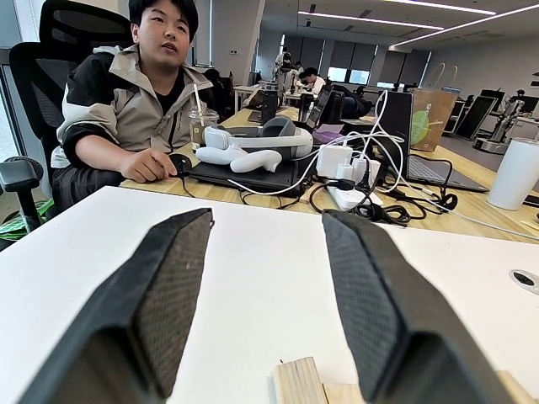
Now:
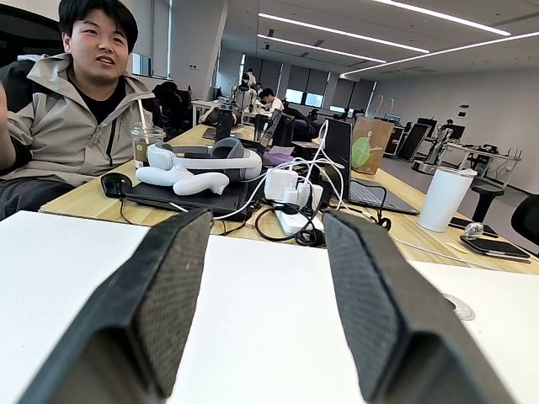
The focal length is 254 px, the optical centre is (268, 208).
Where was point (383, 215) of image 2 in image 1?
[448, 192]
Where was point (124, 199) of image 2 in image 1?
[185, 178]
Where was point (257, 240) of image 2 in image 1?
[312, 214]
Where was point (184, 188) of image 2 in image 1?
[240, 165]
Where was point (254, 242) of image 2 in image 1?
[309, 217]
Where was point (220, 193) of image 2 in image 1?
[273, 170]
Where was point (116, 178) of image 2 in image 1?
[178, 159]
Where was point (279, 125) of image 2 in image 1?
[328, 103]
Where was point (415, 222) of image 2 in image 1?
[483, 200]
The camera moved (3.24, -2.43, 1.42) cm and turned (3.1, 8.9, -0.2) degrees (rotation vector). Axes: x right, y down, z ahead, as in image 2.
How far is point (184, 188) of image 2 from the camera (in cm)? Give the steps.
In image 1: (240, 165)
Lens distortion: small
Corrected for the turn = (240, 165) rotated by (-3.1, -8.9, 0.2) degrees = (200, 178)
Parallax in x = 200 − 184 = 16 px
Pixels from centre = 200 − 268 = -68 px
Depth = (focal length × move right − pixels from centre × move ahead) / parallax = (254 × 3.24 − (-68) × 1.42) / 16 = (822.96 − (-96.56)) / 16 = 919.52 / 16 = 57.5 cm
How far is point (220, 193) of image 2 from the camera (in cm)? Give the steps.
In image 1: (273, 170)
Lens distortion: small
Corrected for the turn = (273, 170) rotated by (-3.1, -8.9, 0.2) degrees = (234, 184)
Parallax in x = 234 − 220 = 14 px
Pixels from centre = 234 − 268 = -34 px
Depth = (focal length × move right − pixels from centre × move ahead) / parallax = (254 × 3.24 − (-34) × 1.42) / 14 = (822.96 − (-48.28)) / 14 = 871.24 / 14 = 62.2 cm
